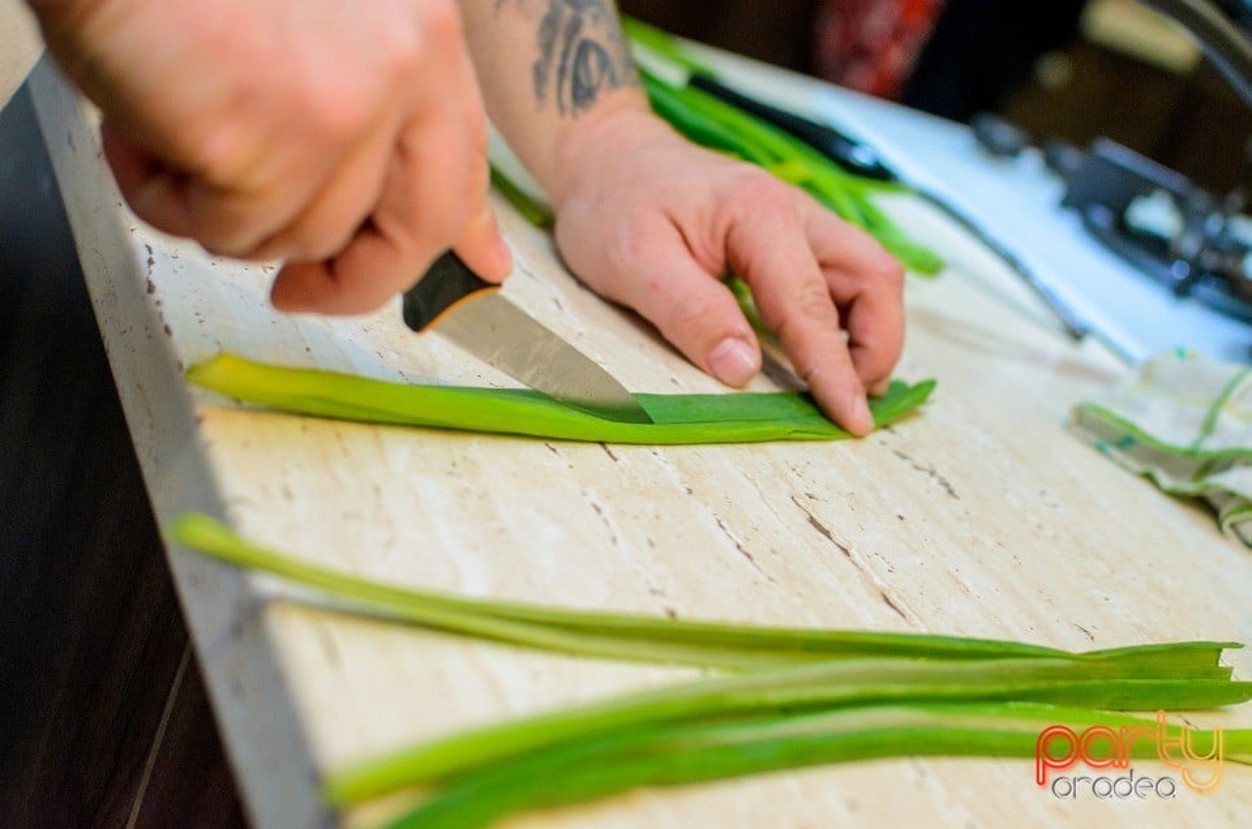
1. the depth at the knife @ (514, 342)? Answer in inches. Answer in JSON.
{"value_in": 19.0}
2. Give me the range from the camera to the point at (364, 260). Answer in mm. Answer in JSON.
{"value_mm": 422}
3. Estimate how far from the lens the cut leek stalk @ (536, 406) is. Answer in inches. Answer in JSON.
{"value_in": 18.8}
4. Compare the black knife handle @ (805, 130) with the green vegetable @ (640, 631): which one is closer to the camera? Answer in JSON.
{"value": "green vegetable"}
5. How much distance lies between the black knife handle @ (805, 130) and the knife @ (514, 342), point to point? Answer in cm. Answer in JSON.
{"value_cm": 40.5}
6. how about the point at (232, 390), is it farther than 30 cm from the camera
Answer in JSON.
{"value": true}
